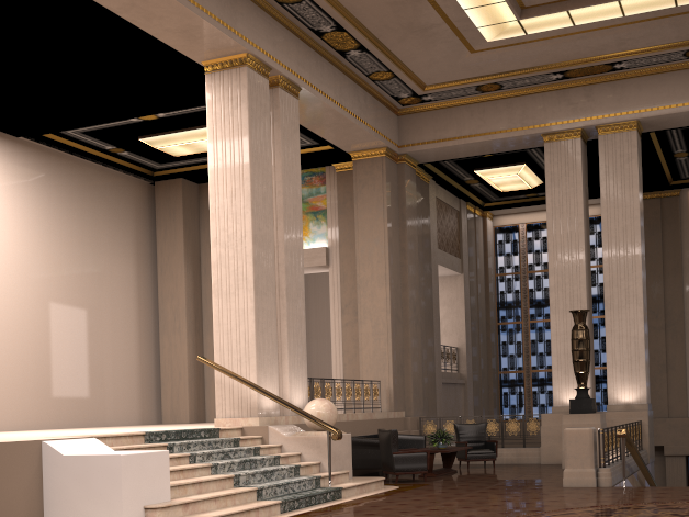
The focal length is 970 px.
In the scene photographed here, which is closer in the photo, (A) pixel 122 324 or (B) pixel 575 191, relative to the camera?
(B) pixel 575 191

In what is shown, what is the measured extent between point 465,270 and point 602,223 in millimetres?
6422

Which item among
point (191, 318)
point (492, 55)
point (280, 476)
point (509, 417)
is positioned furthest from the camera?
point (509, 417)

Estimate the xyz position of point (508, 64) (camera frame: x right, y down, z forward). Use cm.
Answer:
(296, -346, 1824)

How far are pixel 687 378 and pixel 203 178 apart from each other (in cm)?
1274

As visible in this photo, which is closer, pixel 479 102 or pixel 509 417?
pixel 479 102

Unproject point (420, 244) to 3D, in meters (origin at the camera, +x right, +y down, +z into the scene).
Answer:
(1.66, -0.29, 21.31)

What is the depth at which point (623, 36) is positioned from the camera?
1716 cm

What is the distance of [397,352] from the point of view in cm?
1949

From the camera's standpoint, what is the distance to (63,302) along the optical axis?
18733 millimetres

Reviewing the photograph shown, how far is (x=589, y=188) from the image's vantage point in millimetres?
24125

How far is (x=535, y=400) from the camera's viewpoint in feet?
85.0

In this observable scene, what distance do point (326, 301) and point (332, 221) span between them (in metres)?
8.15

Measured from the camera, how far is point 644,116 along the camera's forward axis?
1843 centimetres

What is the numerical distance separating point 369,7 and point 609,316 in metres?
7.29

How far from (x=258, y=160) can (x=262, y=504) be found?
19.3ft

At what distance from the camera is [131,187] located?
21325 millimetres

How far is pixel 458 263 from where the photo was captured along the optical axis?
955 inches

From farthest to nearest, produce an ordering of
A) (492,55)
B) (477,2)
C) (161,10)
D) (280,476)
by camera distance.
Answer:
1. (492,55)
2. (477,2)
3. (161,10)
4. (280,476)

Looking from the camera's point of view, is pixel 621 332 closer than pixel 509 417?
Yes

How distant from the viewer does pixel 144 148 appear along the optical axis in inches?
782

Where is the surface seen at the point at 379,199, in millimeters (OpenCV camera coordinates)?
(687, -1157, 19688)

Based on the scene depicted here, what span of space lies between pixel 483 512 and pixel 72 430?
759 centimetres
